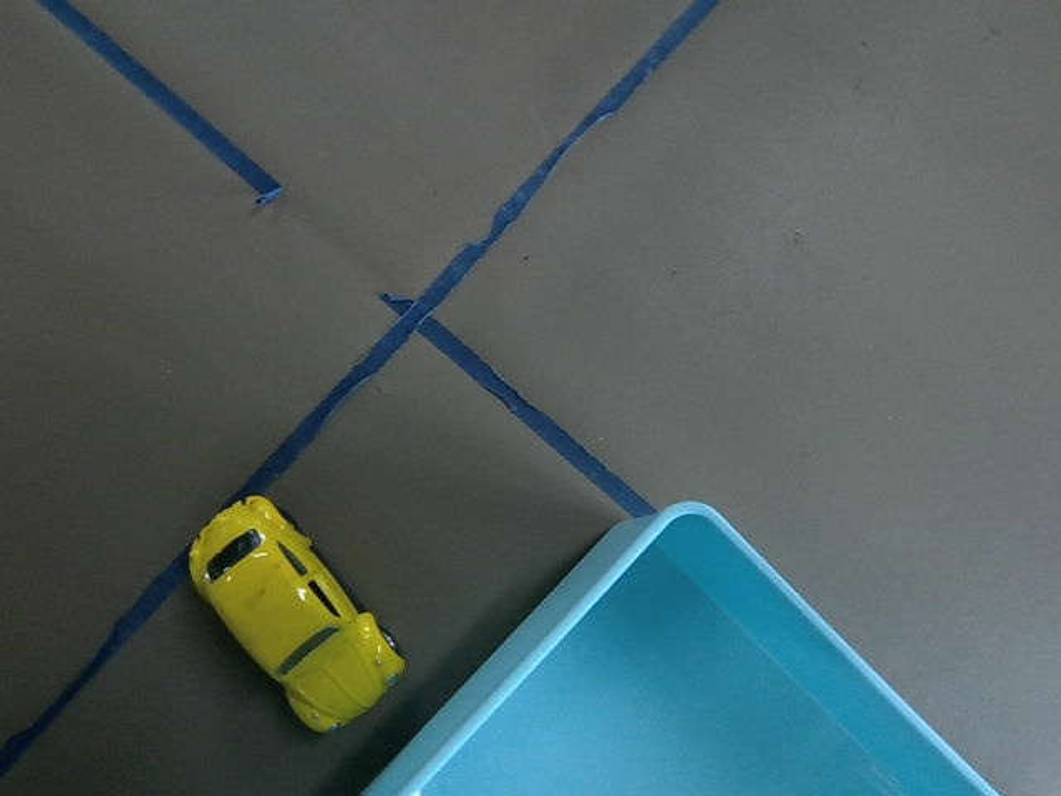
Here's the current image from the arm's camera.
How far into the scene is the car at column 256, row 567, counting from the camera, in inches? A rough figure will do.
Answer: I'd say 12 in.
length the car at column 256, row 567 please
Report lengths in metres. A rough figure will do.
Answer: 0.10 m, roughly.
